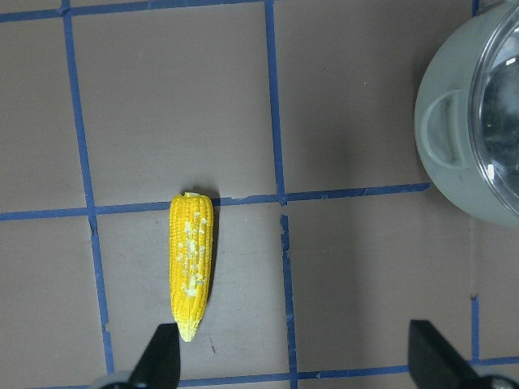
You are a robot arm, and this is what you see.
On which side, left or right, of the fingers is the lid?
right
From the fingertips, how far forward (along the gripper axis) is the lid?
27.0 centimeters
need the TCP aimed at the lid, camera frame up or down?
up
